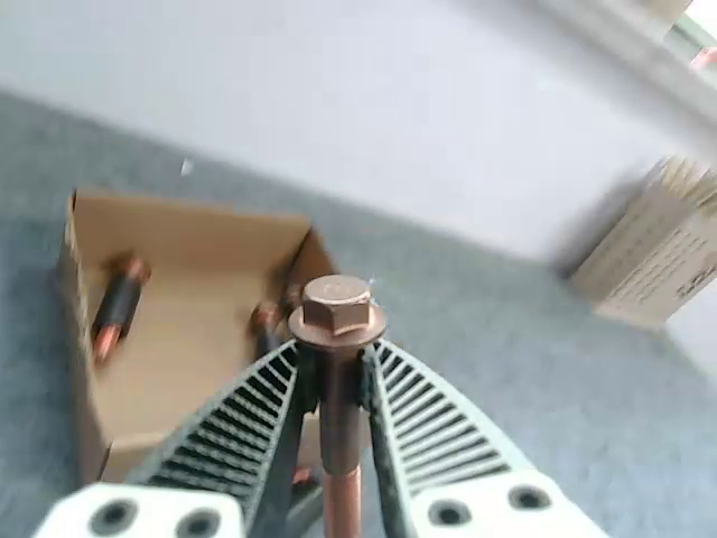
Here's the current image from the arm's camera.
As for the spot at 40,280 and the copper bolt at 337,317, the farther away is the spot at 40,280.
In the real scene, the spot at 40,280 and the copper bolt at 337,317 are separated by 23.5cm, point to point.
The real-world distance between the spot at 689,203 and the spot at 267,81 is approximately 44.1cm.
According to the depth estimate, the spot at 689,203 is 52.7cm from the camera.
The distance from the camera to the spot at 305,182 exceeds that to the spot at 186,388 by 21.4cm.
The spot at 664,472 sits 40.2cm from the camera.
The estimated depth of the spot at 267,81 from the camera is 42.0cm.
